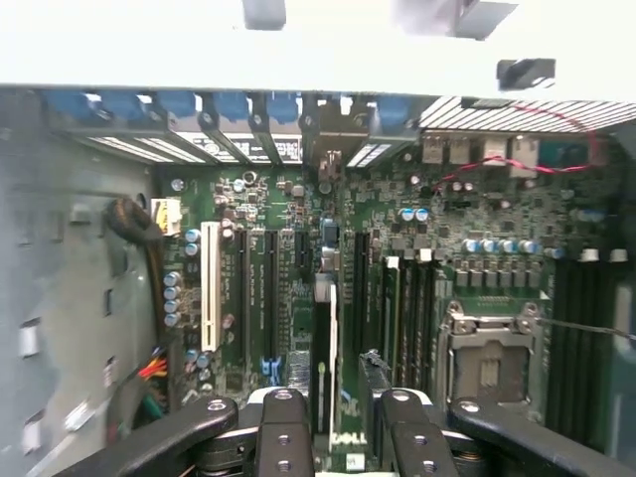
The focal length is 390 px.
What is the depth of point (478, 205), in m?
0.270
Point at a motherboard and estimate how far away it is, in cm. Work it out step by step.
Position in the image: (438, 262)
Endpoints: (165, 323), (610, 281)
Size in pixels = √((610 - 165)² + (323 - 281)²) = 447 px
Real size ≈ 31.3 cm
Distance = focal length · real size / size in pixels = 390 · 31.3 / 447 = 27.3 cm
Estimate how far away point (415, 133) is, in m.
0.160
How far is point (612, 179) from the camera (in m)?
0.273
